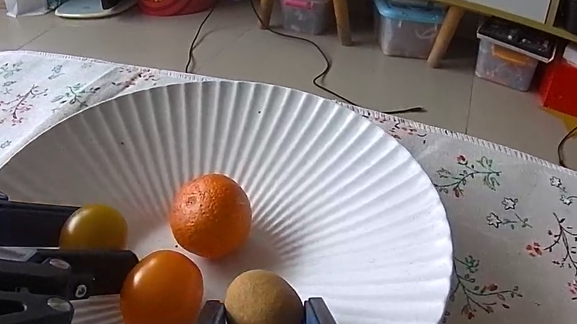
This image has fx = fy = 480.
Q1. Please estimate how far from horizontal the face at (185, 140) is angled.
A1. 25 deg

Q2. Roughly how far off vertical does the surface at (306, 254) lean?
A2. 66 deg

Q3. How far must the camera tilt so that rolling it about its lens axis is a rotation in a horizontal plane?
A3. 50 deg

